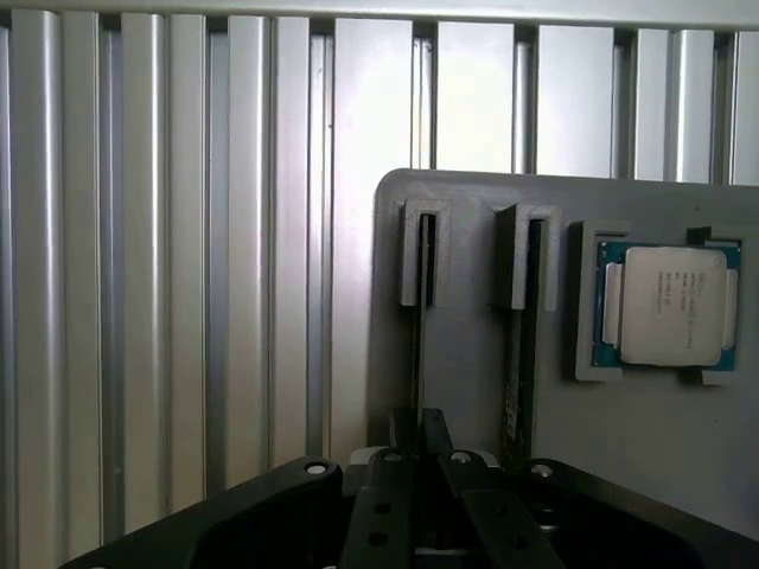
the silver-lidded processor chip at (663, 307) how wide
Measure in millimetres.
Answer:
38
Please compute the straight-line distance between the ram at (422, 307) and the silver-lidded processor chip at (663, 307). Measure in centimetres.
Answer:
8.6
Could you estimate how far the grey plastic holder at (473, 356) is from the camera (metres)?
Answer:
0.174
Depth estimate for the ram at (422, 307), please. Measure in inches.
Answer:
6.0
